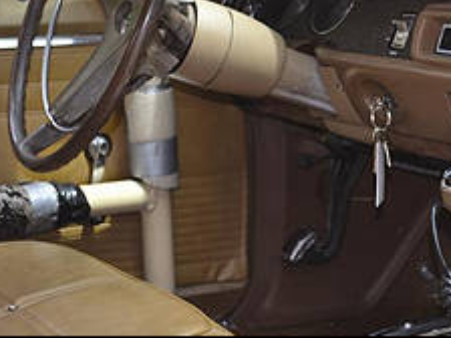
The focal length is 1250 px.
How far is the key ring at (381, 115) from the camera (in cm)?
198.2
